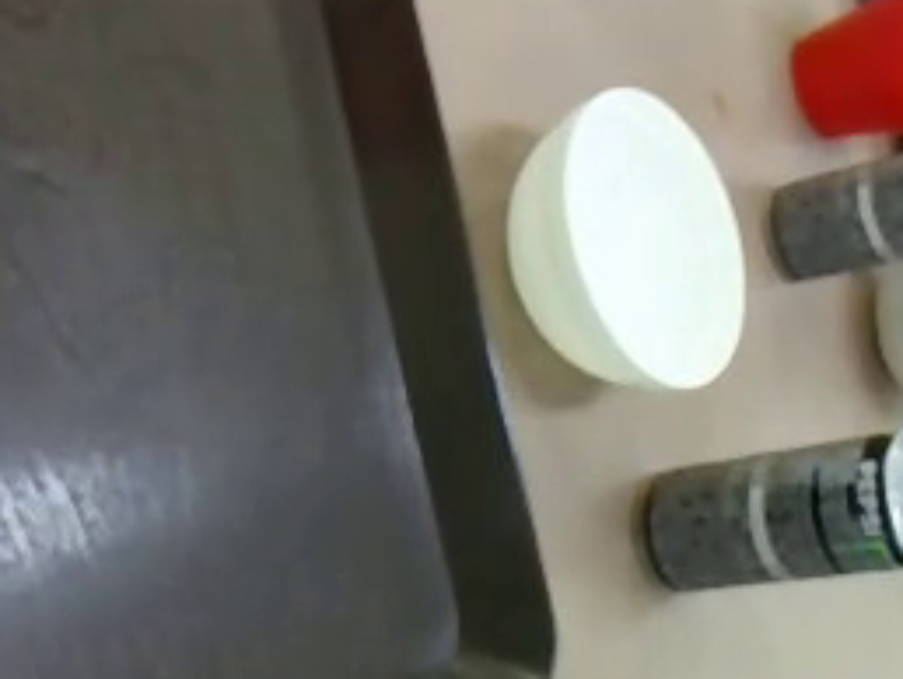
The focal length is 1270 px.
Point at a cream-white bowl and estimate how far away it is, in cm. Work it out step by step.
Position in the image: (631, 239)
Opposite edges: (576, 107), (670, 390)
Apparent size = √((670 − 576)² + (390 − 107)²) = 298 px
True size ≈ 10.4 cm
Distance = focal length × true size ÷ apparent size = 1270 × 10.4 ÷ 298 = 44.3 cm
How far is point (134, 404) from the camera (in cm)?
32.3
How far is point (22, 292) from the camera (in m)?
0.297
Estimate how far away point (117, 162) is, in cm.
32.4
